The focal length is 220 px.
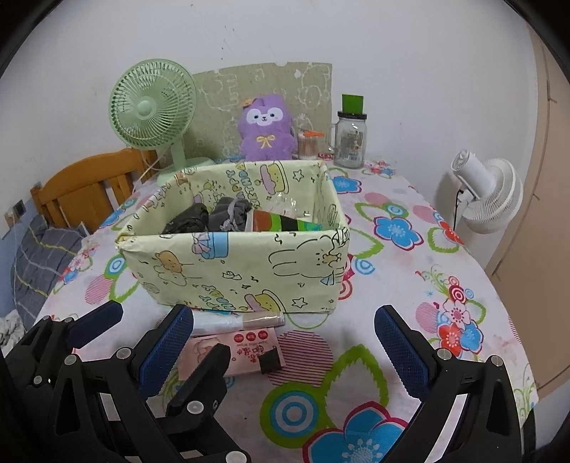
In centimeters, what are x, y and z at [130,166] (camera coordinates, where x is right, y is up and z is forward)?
(-51.6, 26.2, 57.6)

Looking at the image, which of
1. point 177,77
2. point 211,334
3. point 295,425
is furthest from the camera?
point 177,77

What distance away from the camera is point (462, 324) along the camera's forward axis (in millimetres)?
168

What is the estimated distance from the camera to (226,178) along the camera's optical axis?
0.878 feet

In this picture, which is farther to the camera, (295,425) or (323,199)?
(323,199)

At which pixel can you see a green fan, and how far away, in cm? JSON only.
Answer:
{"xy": [153, 106], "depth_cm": 32.1}

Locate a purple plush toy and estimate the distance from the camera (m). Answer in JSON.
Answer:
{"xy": [267, 128], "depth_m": 0.470}

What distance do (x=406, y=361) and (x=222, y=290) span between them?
14.9 cm

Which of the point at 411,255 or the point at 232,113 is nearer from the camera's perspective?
the point at 411,255

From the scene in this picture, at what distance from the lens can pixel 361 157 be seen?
0.483m

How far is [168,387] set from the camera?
143mm

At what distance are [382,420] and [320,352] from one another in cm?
8.4

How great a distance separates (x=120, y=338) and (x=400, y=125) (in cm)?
81.4

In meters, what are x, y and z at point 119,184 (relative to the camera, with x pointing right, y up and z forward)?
(-0.603, 0.220, 0.619)

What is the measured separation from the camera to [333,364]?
16.3cm

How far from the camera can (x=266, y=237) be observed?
0.469 feet

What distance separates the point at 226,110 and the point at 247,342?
1.987ft

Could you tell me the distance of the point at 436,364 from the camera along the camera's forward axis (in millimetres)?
57

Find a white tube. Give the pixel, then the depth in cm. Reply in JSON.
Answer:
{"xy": [246, 320], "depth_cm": 18.6}

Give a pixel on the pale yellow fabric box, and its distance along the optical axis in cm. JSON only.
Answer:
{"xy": [249, 270], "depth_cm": 16.0}

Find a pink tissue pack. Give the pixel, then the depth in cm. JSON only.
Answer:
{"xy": [242, 350], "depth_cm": 16.8}

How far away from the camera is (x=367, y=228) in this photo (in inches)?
12.11

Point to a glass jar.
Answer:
(351, 137)
